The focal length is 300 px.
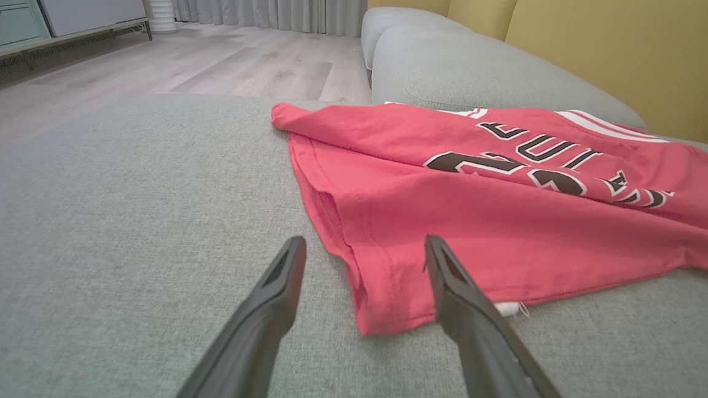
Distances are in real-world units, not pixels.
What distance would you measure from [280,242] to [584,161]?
0.838 ft

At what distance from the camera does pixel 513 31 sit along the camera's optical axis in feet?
4.558

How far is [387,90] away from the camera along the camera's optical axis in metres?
0.797

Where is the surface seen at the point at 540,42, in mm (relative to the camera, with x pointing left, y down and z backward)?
(-721, -607, -1157)

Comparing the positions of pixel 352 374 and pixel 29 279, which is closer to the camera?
pixel 352 374

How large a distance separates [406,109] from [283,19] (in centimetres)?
366.2

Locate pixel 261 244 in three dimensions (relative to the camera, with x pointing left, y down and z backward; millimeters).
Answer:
(53, 26, -174)

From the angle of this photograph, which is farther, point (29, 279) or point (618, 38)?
point (618, 38)

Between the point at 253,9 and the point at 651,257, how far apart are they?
3942mm

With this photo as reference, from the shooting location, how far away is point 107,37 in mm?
2419

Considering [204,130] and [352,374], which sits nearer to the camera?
[352,374]

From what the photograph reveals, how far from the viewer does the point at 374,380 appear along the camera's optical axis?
12.0 centimetres

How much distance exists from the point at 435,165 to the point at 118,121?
325 millimetres

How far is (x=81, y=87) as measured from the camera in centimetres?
148.8

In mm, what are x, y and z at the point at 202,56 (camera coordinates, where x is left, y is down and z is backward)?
(1035, -975, -2142)

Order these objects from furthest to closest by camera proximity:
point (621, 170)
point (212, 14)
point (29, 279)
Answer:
1. point (212, 14)
2. point (621, 170)
3. point (29, 279)

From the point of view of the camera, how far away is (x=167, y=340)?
0.423ft

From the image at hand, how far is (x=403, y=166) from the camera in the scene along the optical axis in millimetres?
233

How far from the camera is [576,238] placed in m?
0.176

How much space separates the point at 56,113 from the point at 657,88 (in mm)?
1987

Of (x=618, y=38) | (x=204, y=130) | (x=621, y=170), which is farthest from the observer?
(x=618, y=38)

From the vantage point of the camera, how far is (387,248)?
16.6cm

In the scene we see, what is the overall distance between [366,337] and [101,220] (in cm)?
17.6
